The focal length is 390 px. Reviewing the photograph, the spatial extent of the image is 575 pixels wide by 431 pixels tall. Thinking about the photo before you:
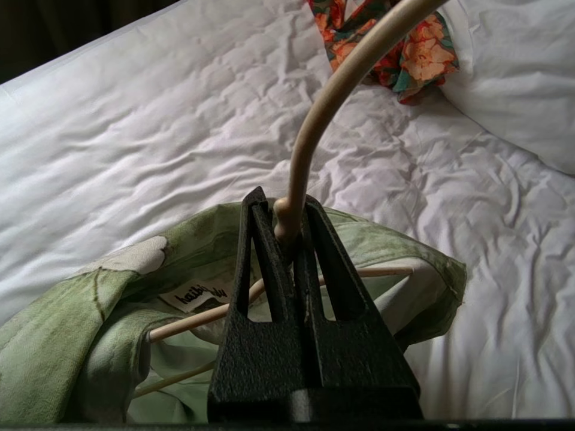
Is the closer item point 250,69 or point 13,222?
point 13,222

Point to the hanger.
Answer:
(312, 120)

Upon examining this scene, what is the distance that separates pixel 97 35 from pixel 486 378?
1614 mm

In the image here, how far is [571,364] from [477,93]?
49.2cm

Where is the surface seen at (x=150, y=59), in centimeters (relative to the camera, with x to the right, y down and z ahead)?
(-27.4, -31.0, 74.9)

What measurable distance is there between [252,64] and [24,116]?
438 mm

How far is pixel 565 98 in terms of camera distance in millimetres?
715

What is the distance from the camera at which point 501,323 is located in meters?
0.61

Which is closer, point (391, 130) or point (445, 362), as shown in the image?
point (445, 362)

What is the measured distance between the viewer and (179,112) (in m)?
0.70

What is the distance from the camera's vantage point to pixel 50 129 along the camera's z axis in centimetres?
62.8

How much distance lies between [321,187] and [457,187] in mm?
253

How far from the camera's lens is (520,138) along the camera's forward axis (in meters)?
0.78

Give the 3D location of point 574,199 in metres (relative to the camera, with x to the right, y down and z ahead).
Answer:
(0.527, -0.030, 0.759)

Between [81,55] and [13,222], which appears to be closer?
[13,222]

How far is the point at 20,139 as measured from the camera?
0.61 m

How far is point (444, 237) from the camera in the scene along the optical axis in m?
0.67

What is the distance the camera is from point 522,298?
2.097ft
